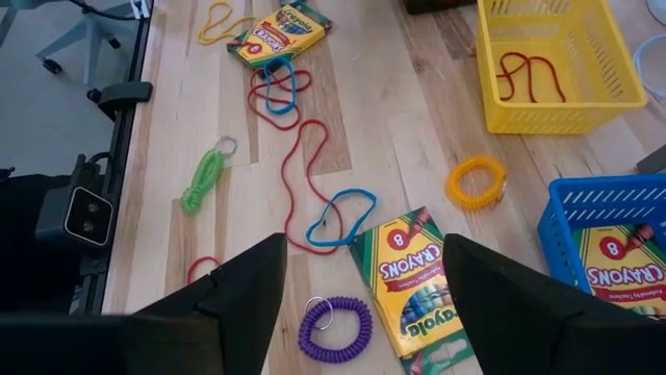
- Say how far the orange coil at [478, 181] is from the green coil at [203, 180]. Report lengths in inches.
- 10.2 inches.
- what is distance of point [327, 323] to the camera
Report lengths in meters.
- 0.262 meters.
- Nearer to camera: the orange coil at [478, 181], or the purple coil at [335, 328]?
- The purple coil.
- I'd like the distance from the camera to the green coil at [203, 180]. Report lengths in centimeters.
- 32.8 centimeters.
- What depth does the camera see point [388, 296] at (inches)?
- 10.1 inches.
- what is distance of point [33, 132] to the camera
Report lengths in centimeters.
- 157.7 centimeters.
